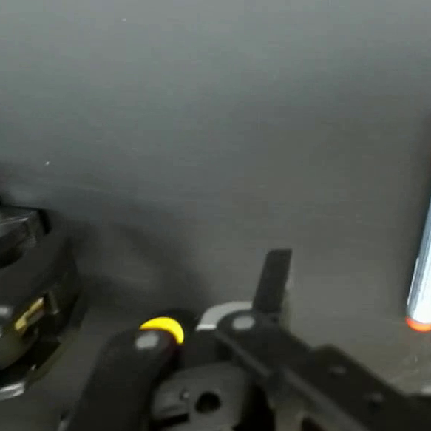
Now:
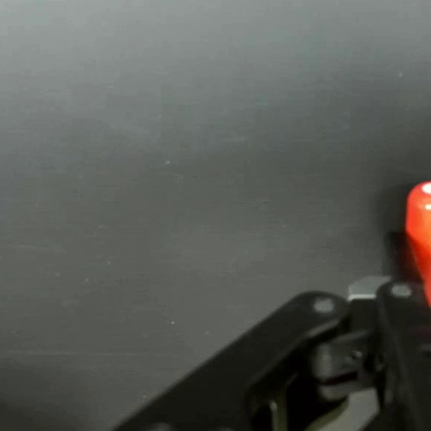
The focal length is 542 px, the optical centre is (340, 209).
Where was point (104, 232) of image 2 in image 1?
[227, 120]
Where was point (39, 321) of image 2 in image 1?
[174, 176]
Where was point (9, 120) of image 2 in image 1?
[179, 40]
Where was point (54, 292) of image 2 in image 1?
[187, 157]
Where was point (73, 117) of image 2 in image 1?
[220, 42]
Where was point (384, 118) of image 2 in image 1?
[417, 63]
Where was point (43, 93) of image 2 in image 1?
[203, 25]
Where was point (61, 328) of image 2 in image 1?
[188, 182]
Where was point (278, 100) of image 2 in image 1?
[351, 45]
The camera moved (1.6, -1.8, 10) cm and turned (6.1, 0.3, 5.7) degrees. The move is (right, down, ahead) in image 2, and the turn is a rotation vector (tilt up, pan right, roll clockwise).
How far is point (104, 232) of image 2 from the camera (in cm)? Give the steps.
Match in image 1: (227, 120)
Lens distortion: small
Corrected for the turn = (227, 120) rotated by (-6.1, -0.3, -5.7) degrees = (220, 190)
Parallax in x = 220 - 104 = 116 px
Pixels from centre = 220 - 340 = -120 px
Depth = (focal length * move right - pixels from centre * move ahead) / parallax = (542 * 1.6 - (-120) * 10) / 116 = (867.2 - (-1200)) / 116 = 2067.2 / 116 = 17.8 cm
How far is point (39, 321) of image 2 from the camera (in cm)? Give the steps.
Match in image 1: (174, 176)
Lens distortion: small
Corrected for the turn = (174, 176) rotated by (-6.1, -0.3, -5.7) degrees = (171, 251)
Parallax in x = 171 - 39 = 132 px
Pixels from centre = 171 - 340 = -169 px
Depth = (focal length * move right - pixels from centre * move ahead) / parallax = (542 * 1.6 - (-169) * 10) / 132 = (867.2 - (-1690)) / 132 = 2557.2 / 132 = 19.4 cm
